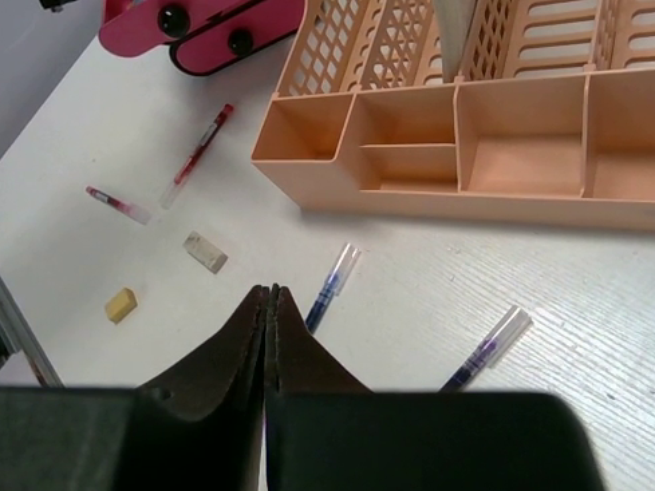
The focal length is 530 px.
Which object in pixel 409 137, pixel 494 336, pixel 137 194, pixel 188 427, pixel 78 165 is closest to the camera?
pixel 188 427

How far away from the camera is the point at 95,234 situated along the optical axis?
2.086ft

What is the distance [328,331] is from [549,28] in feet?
1.04

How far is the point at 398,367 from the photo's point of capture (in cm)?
39.4

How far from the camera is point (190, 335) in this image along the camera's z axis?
1.633 feet

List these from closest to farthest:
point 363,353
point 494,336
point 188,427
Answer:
1. point 188,427
2. point 494,336
3. point 363,353

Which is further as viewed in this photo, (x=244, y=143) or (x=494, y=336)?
(x=244, y=143)

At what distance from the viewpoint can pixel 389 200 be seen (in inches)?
16.69

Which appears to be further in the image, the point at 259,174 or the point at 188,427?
the point at 259,174

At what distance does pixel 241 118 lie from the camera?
59.6 cm

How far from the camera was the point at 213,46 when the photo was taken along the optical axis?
2.022ft

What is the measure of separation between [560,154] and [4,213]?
766mm

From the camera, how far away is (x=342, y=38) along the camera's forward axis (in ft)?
1.75

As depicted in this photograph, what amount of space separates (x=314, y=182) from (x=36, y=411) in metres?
0.41

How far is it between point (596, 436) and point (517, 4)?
1.186 ft

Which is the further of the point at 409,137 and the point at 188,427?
the point at 409,137

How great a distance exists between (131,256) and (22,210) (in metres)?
0.29

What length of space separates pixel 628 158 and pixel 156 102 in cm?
56.2

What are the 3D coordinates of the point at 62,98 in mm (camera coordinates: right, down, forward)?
(-439, -244, 835)

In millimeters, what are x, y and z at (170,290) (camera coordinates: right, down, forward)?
(-163, 47, 535)

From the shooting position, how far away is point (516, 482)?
0.102 ft

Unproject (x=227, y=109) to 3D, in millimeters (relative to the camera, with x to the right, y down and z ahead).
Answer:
(-118, -161, 609)

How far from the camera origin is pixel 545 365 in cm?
35.0
